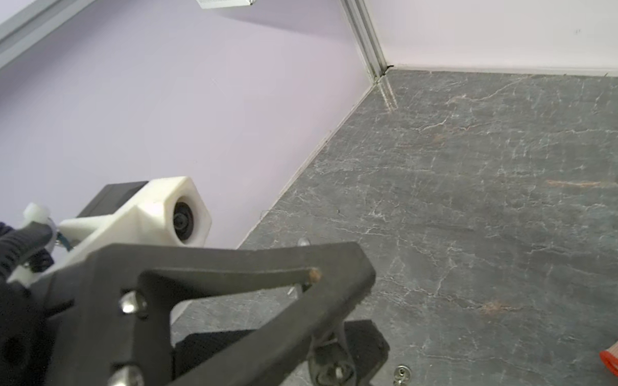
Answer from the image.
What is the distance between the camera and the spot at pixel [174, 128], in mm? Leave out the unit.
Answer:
573
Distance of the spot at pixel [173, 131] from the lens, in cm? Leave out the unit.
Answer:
57.4
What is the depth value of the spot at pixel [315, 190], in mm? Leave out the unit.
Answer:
618
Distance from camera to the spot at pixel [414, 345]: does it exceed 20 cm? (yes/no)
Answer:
yes
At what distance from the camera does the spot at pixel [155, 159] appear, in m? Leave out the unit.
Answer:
0.564
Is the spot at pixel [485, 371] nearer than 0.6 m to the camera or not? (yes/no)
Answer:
yes
